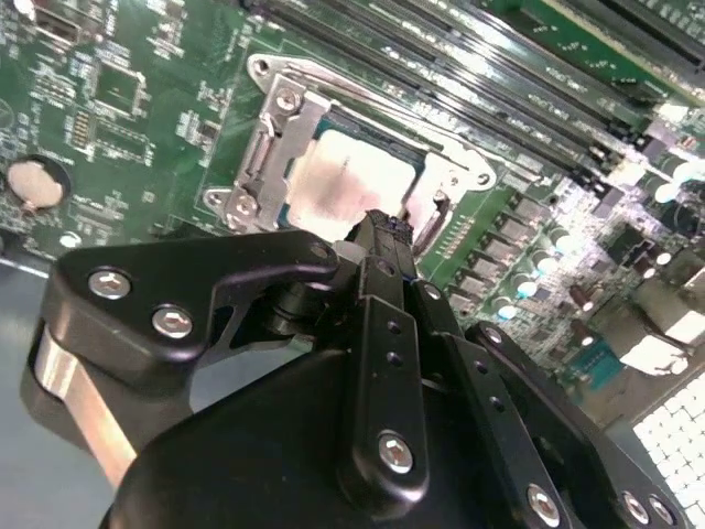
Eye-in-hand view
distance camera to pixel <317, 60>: 151 mm
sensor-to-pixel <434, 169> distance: 166 mm
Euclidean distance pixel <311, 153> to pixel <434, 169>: 47 mm
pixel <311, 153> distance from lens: 163 mm
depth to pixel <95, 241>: 192 mm
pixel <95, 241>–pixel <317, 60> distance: 125 mm
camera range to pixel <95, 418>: 64 mm
